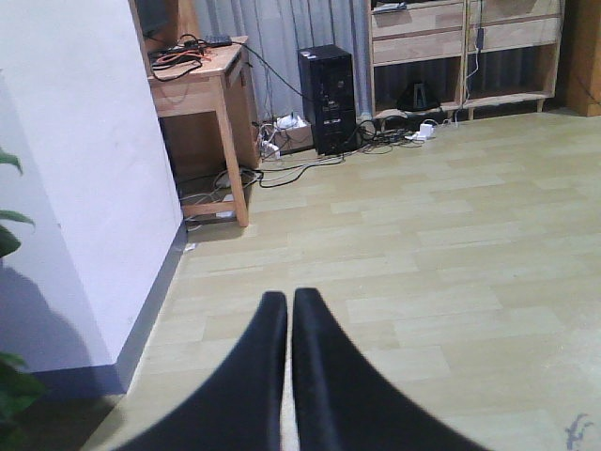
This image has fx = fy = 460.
How much distance separates the camera from the wooden desk at (202, 79)? Reply in plain English.
=> I'd say 1.91 m.
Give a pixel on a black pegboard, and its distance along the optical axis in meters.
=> I don't see any black pegboard in this image.
What is the distance between the camera and the black computer tower at (328, 99)? Reply in plain English.
=> Roughly 2.76 m from the viewpoint.
